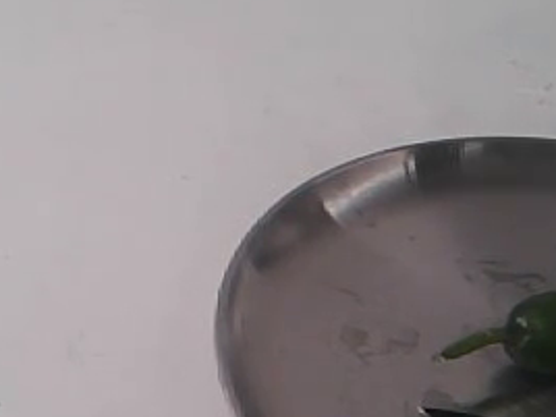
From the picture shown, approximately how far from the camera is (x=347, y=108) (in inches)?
20.25

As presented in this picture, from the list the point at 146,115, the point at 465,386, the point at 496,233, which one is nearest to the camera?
the point at 465,386

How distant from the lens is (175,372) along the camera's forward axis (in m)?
0.341

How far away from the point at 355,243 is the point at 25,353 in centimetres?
13.9

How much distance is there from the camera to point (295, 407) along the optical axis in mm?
330

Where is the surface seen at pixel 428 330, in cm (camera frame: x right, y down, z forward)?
(5.3, 4.4, 36.7)

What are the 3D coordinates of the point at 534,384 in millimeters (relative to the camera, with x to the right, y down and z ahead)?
(85, 59, 349)

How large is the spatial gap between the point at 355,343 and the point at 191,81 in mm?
216

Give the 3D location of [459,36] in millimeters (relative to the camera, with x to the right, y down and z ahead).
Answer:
(102, -97, 598)

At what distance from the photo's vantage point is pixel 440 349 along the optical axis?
359mm

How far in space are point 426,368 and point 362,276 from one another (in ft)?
0.170

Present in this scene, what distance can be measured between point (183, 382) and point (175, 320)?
1.32 inches

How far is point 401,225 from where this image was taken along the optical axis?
0.420 m

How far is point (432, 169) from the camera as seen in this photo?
1.467ft

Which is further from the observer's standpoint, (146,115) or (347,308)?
(146,115)

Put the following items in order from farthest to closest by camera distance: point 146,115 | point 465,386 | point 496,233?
point 146,115, point 496,233, point 465,386

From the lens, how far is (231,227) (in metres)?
0.417

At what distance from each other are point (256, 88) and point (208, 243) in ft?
0.470

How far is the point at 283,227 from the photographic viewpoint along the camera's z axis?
406 mm

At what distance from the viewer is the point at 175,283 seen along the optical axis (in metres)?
0.383

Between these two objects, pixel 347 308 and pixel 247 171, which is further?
pixel 247 171

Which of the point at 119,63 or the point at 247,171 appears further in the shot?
the point at 119,63

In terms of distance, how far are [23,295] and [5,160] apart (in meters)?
0.102
